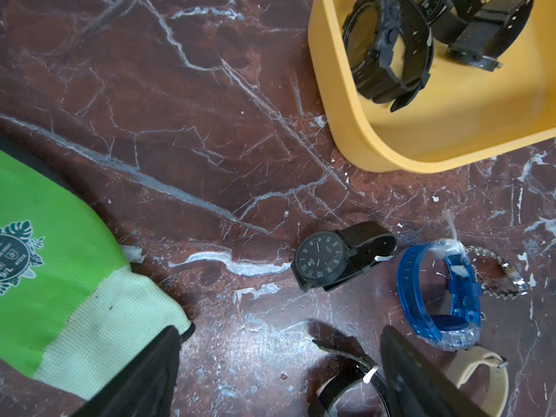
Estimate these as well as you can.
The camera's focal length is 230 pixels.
Between the spot at <315, 283> and the spot at <396, 400>, the one that comes first in depth is the spot at <396, 400>.
The z-distance from the camera to the spot at <109, 180> is seventeen centimetres.
Along the camera's viewing axis, the spot at <217, 331> is eighteen centimetres out.
The spot at <212, 141> sits eighteen centimetres from the camera.
The distance from the camera to the spot at <446, 286> is twenty-one centimetres.
